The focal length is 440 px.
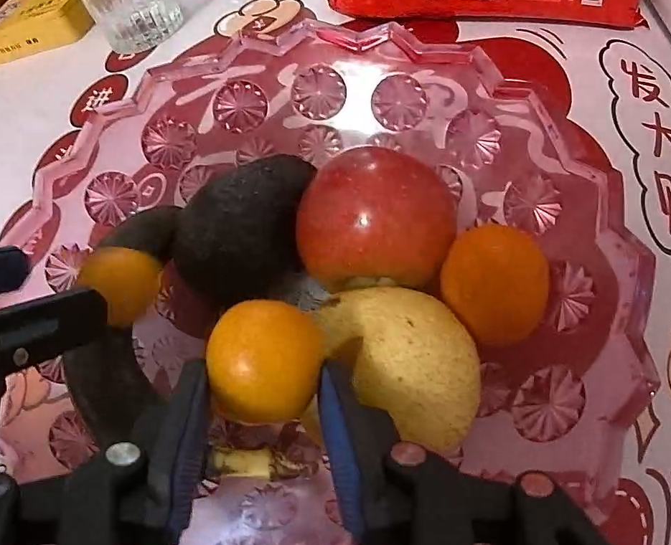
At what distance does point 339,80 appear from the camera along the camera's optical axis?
21.3cm

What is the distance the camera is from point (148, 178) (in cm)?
21.0

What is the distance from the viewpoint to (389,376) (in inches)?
5.13

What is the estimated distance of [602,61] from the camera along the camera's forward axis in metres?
0.274

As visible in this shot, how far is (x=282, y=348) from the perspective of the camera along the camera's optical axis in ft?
0.351

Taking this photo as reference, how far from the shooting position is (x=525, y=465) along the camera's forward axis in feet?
0.432

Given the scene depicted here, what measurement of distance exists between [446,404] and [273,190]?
0.111 m

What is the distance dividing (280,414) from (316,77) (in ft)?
0.575

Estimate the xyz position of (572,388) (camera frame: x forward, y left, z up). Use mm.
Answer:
(138, -86, -41)

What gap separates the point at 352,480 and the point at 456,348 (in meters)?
0.066

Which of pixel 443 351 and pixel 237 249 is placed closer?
pixel 443 351

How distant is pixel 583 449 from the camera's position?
0.118 metres

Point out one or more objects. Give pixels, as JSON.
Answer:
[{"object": "pink glass dish", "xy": [405, 48]}]

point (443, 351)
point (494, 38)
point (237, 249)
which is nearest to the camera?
point (443, 351)

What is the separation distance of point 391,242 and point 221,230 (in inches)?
2.76

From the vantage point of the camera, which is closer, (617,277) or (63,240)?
(617,277)

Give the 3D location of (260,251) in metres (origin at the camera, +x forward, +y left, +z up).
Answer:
(0.179, 0.031, 0.009)

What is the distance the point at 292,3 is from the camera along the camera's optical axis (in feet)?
1.099
